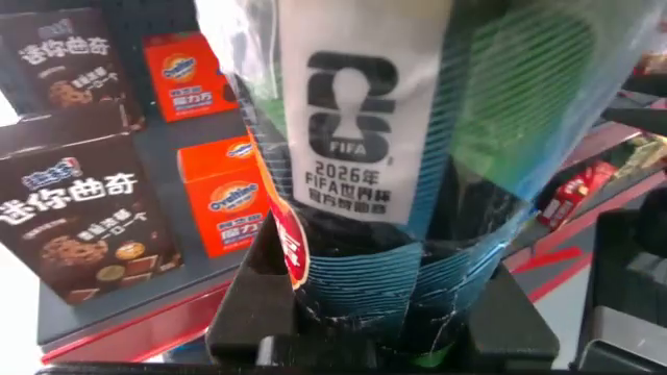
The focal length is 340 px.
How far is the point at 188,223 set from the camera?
0.341 metres
